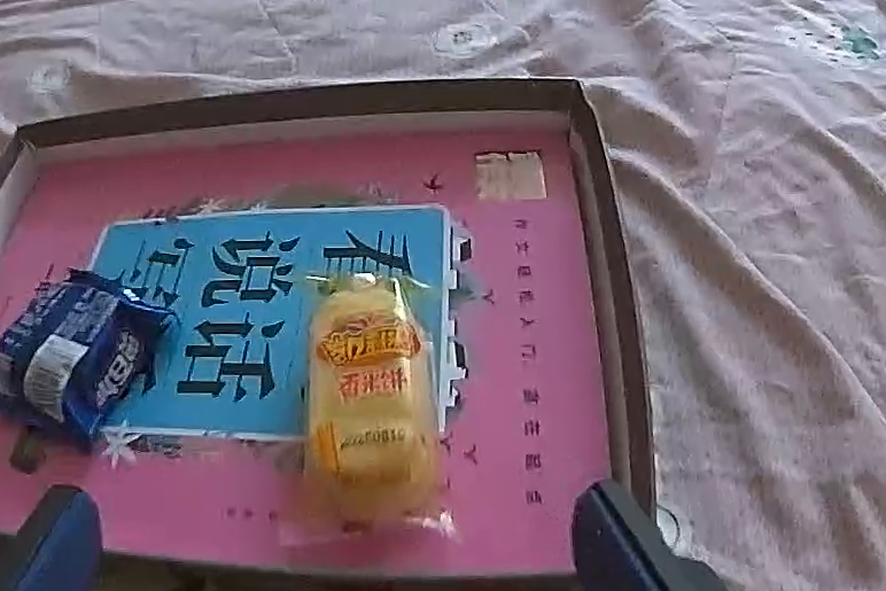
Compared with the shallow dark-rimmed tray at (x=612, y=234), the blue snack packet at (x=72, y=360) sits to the left in the photo.
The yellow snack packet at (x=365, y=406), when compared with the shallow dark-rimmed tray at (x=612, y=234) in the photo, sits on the left.
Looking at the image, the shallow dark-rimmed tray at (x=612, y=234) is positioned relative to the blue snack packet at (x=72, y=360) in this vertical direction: up.
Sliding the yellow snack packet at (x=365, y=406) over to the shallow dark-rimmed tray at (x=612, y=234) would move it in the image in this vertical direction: up.
